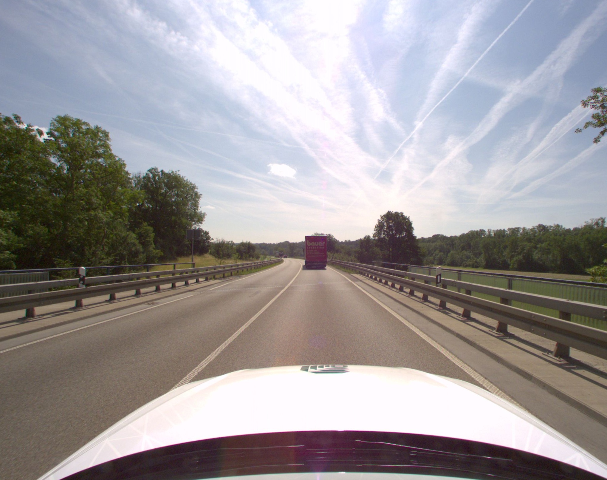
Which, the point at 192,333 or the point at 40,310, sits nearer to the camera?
the point at 192,333

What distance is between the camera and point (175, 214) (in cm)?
6795

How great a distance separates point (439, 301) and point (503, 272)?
180cm

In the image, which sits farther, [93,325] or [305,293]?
[305,293]

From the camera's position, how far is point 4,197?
27066mm

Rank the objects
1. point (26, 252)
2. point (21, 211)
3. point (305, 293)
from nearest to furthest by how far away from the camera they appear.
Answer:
1. point (305, 293)
2. point (21, 211)
3. point (26, 252)

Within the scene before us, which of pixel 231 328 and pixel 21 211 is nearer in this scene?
pixel 231 328

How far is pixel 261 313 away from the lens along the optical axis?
7865 mm

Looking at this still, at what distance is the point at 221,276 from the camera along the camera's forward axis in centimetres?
2099

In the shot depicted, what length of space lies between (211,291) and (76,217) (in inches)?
1073

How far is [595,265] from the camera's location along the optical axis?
15.3m

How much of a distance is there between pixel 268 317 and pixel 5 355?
4.59m

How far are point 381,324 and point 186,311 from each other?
5.54m

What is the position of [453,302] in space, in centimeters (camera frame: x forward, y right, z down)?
(646, 352, 142)

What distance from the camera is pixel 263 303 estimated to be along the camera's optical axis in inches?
375

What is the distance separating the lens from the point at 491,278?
7099mm

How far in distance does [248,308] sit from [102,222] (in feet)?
99.5

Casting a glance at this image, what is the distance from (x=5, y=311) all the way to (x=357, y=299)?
880 centimetres

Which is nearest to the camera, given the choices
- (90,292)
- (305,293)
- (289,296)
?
(90,292)

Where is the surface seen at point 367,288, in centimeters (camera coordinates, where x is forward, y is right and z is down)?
(1333, 302, 225)

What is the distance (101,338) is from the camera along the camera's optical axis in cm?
572

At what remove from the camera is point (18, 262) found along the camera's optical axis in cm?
3119

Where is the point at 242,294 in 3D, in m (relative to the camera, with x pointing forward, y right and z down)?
(12.04, -2.50, 2.24)
